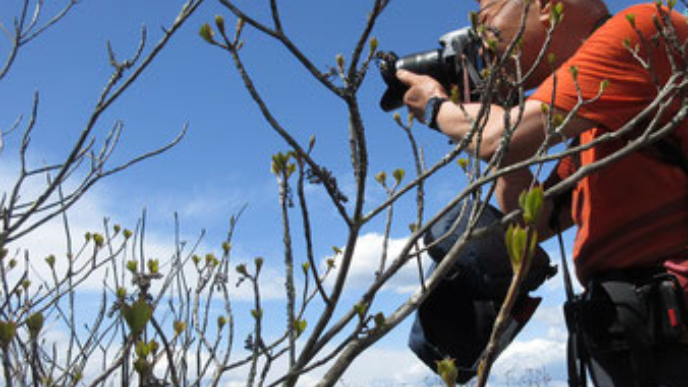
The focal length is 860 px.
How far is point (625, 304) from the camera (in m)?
1.158
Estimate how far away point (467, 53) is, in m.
1.363
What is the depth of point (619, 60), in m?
1.208
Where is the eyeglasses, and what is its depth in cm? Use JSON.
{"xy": [491, 5], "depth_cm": 139.6}
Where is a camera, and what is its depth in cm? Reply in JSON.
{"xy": [436, 66], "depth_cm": 144.4}
